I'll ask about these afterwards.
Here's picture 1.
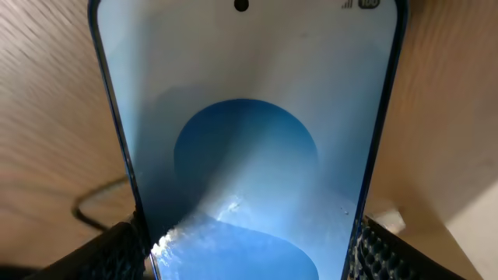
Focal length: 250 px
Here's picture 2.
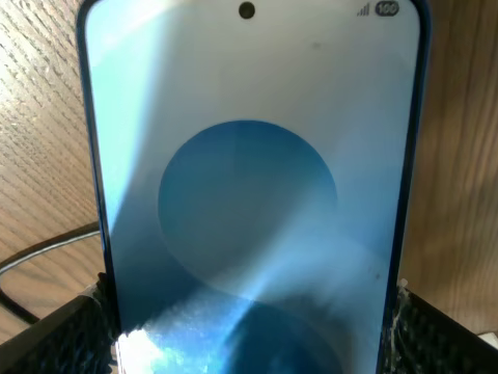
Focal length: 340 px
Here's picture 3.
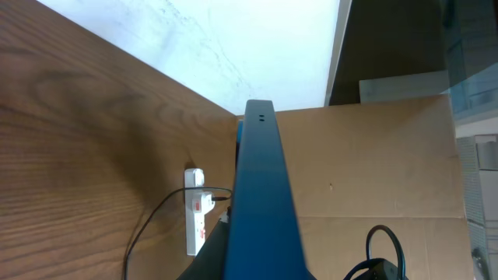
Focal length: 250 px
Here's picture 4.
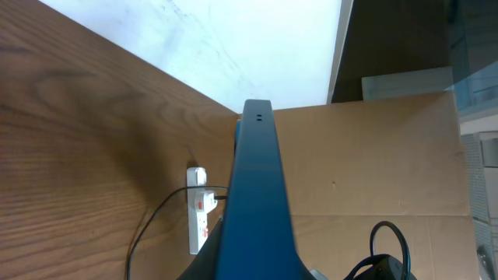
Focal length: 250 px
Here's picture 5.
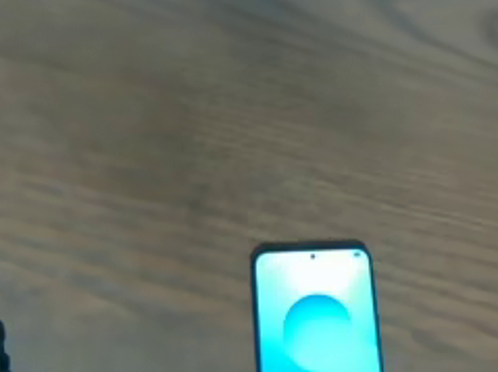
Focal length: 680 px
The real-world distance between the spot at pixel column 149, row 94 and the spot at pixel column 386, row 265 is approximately 18.5 centimeters.
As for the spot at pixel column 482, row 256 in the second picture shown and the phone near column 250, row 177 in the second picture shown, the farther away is the spot at pixel column 482, row 256 in the second picture shown.
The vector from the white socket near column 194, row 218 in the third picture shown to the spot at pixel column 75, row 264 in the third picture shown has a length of 29.0 centimeters.
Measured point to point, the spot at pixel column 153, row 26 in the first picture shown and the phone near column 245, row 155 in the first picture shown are 4.2 centimeters apart.
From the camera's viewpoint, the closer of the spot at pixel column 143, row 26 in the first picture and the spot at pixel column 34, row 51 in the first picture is the spot at pixel column 143, row 26 in the first picture.
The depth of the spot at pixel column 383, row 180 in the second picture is 7.7 centimeters.
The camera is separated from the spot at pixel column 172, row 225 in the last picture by 41.3 centimeters.
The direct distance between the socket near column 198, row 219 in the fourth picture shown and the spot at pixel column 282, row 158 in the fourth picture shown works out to 46.8 centimeters.
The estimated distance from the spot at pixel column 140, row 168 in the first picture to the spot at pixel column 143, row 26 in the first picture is 4.2 centimeters.
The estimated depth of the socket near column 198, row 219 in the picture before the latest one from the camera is 59.7 centimeters.
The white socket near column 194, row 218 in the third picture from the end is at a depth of 59.7 centimeters.
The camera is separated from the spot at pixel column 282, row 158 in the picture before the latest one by 97.8 centimeters.
